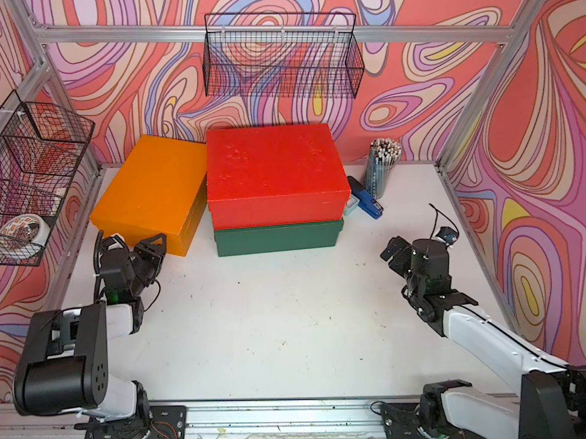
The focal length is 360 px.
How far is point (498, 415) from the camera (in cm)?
52.2
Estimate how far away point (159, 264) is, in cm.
82.4
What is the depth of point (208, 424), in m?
0.763
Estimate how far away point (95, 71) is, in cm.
100.6
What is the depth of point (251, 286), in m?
0.958
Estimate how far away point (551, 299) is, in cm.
82.2
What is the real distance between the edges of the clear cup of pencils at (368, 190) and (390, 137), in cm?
16.8
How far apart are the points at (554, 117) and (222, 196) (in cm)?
75.4
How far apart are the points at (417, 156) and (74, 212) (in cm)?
115.5
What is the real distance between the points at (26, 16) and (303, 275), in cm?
93.0
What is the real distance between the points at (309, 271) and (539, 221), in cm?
54.6
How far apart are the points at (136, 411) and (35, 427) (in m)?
0.287
